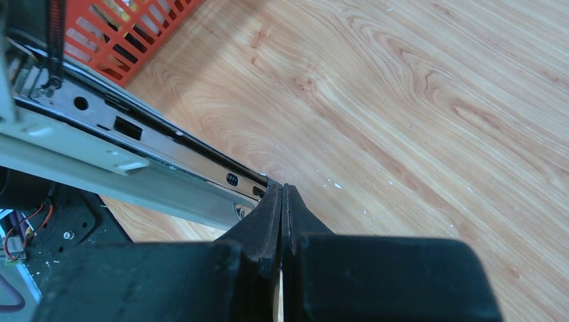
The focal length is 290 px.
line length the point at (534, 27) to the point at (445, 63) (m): 0.096
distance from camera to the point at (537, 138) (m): 0.280
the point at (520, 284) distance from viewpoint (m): 0.258
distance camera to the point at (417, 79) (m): 0.315
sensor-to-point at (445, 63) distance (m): 0.313
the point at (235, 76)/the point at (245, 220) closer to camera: point at (245, 220)
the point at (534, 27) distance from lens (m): 0.304
